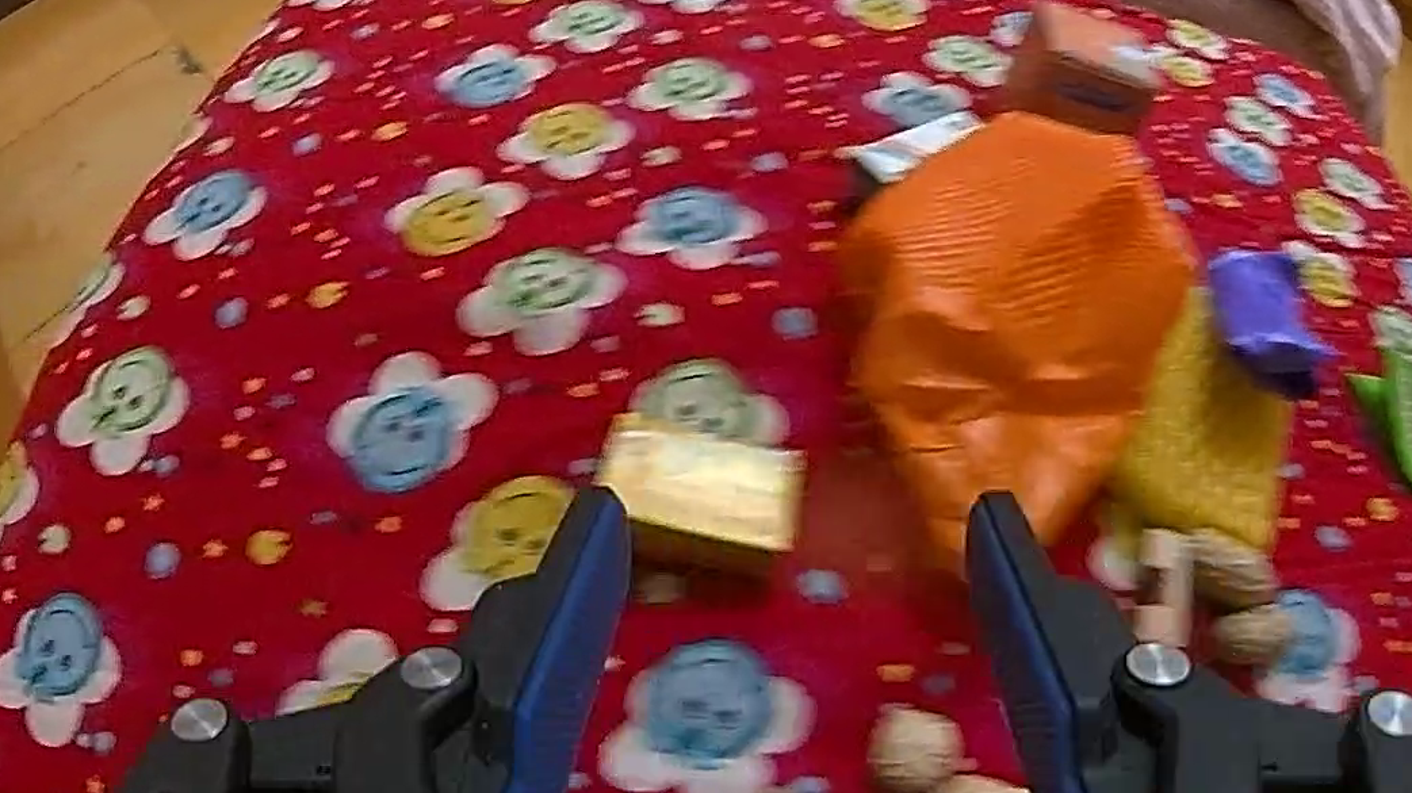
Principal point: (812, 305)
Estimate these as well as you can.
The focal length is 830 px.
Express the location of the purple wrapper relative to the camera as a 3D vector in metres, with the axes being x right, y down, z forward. [0.134, 0.006, 0.218]
